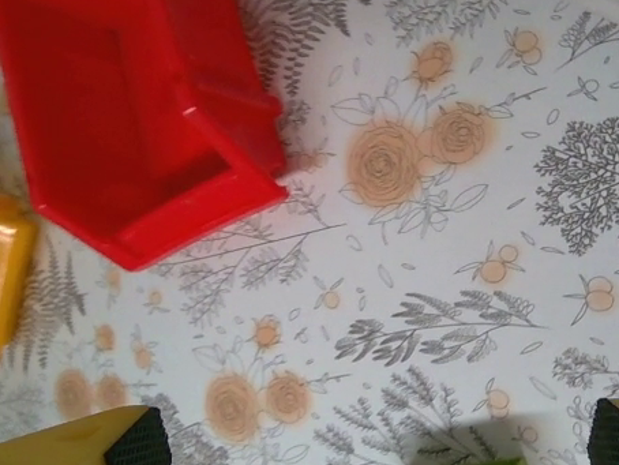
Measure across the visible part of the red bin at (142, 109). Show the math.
Real span ≈ 13.1 cm
Edges: (9, 104), (249, 50)
Span in pixels = √((249 − 9)² + (104 − 50)²) = 246 px
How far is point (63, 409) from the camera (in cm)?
38.7
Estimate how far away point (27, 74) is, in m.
0.29
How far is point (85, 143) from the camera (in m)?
0.31
